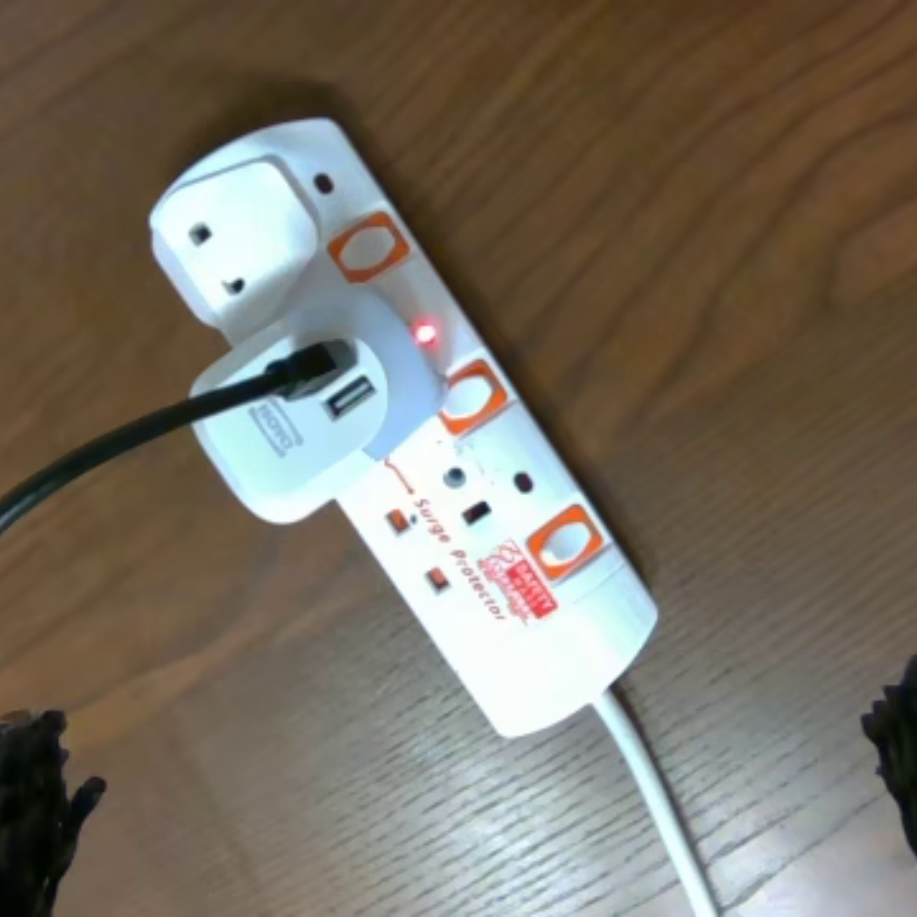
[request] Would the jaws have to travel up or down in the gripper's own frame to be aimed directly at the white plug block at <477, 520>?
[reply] down
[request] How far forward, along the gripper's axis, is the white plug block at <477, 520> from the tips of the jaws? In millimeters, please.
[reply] 154 millimeters
